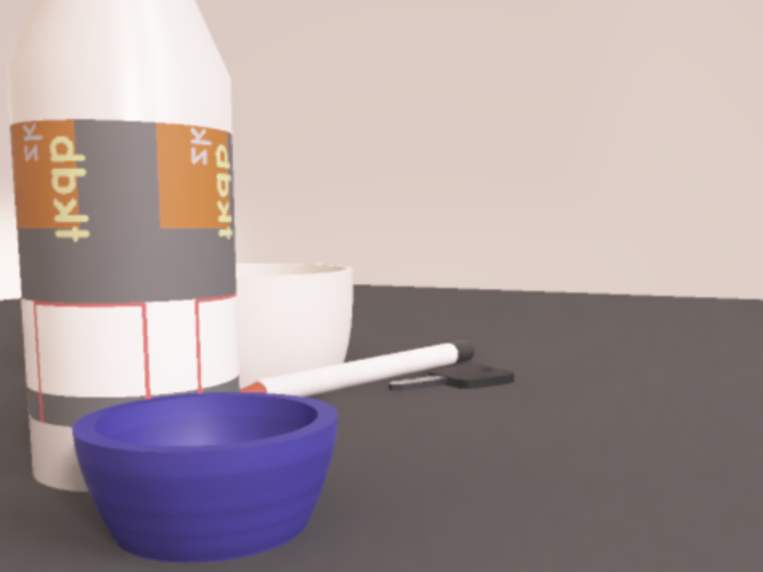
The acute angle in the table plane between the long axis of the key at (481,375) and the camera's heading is 58°.
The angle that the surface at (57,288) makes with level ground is 90°.
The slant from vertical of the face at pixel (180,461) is 5°.
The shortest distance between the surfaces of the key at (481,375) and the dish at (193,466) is 0.113 m.
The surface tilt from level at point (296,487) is 74°.
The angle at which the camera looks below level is 4°.
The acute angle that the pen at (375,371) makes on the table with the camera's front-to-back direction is 41°.
